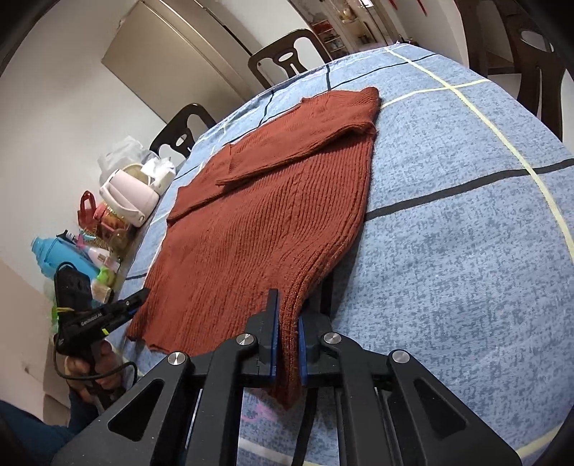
1. Which one is deeper in the image, the spot at pixel (248, 207) or the spot at pixel (365, 84)?
spot at pixel (365, 84)
2. I want to know how far the spot at pixel (191, 113) is from the camera. Use m. Roughly is fine. Just the number.
0.81
3. Tell me how far into the scene the spot at pixel (253, 161) sits, measured from the camera. Use m. Roughly is fine. Just the number.
0.27
